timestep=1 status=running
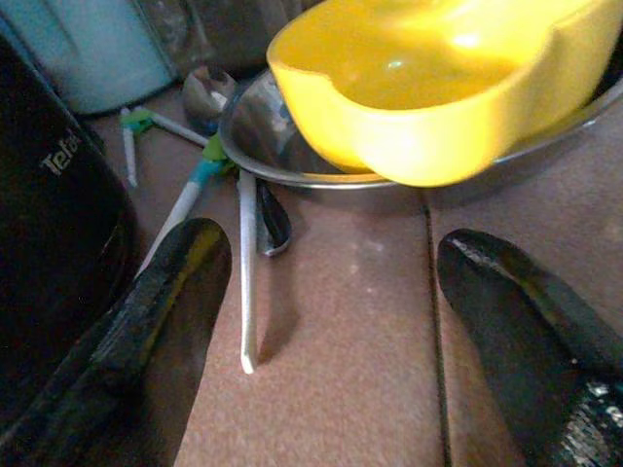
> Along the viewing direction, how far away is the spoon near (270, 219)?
Approx. 15.9 cm
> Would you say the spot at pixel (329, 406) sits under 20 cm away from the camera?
Yes
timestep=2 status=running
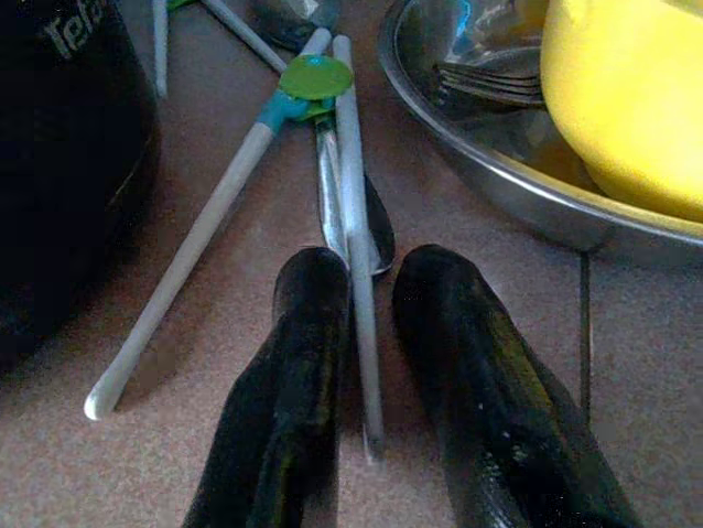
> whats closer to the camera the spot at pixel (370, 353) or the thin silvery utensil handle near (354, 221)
The spot at pixel (370, 353)
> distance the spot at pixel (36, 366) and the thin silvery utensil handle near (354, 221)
Approx. 8.3 cm
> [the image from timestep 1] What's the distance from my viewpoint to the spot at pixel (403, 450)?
Approx. 9.2 cm
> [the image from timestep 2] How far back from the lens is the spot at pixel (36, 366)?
Approx. 10.3 cm
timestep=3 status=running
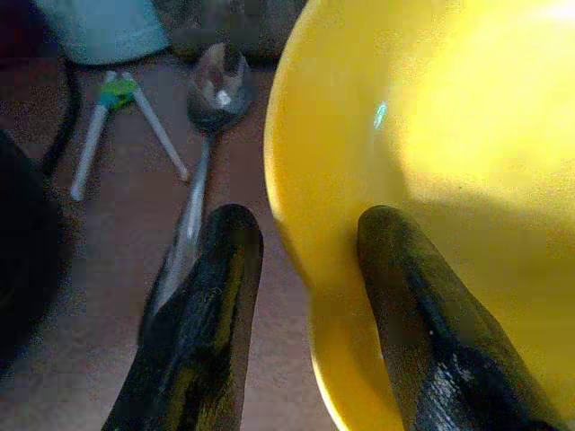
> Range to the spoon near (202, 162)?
Approx. 19.1 cm
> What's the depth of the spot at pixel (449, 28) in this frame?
Approx. 11.8 cm
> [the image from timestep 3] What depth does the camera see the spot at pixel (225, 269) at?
Approx. 7.1 cm
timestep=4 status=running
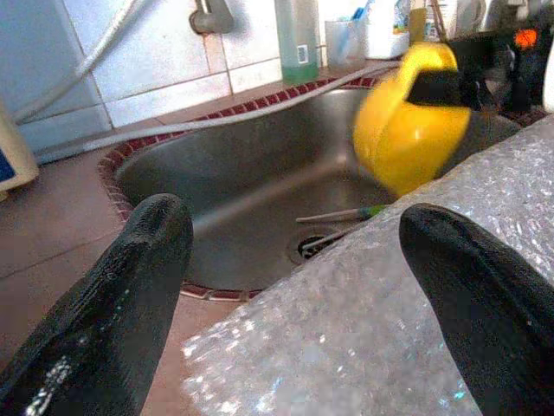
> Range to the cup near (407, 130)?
Approx. 28.0 cm
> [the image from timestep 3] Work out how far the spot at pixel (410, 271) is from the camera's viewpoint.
Approx. 7.0 cm
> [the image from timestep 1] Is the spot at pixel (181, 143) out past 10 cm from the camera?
Yes
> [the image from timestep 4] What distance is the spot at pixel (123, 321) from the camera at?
Approx. 6.0 cm
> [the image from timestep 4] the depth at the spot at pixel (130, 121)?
Approx. 49.6 cm
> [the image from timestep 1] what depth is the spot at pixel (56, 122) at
Approx. 14.8 cm
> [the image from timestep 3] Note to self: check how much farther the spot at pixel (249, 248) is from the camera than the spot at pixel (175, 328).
Approx. 2.2 cm
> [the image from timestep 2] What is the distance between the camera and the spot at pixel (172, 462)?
Approx. 8.9 cm
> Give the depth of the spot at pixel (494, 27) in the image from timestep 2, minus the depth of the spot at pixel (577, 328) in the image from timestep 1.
8.5 cm
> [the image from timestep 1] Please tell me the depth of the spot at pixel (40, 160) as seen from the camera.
Approx. 13.5 cm
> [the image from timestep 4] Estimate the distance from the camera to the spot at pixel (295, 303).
Approx. 13.7 cm
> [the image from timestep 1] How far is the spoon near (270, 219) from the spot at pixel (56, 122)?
Approx. 8.9 cm
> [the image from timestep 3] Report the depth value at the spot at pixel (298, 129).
Approx. 10.1 cm
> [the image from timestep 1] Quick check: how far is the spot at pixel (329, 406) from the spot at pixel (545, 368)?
Approx. 5.8 cm
